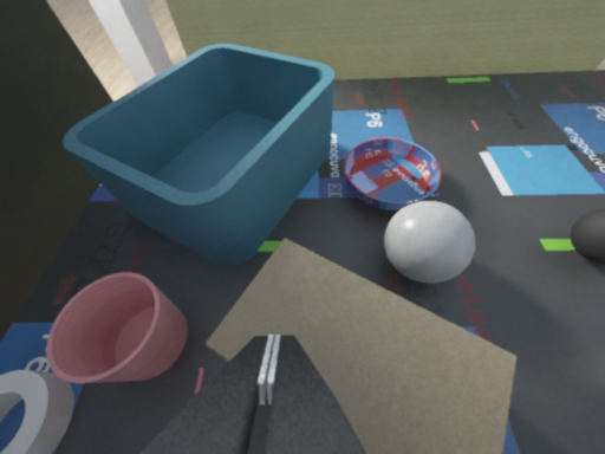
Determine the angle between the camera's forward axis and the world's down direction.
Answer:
34 deg
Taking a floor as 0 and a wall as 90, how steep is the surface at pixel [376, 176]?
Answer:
0 deg
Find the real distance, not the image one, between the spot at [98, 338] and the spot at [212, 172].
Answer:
163 mm
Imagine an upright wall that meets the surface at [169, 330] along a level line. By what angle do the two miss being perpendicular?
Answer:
85 deg
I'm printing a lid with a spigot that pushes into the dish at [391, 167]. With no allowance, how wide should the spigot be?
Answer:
82 mm
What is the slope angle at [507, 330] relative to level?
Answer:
0 deg
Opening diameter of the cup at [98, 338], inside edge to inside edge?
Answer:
53 mm
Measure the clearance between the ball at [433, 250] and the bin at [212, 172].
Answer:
87 mm
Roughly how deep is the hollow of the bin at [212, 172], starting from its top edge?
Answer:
69 mm
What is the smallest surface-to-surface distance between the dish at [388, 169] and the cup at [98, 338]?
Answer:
166 mm
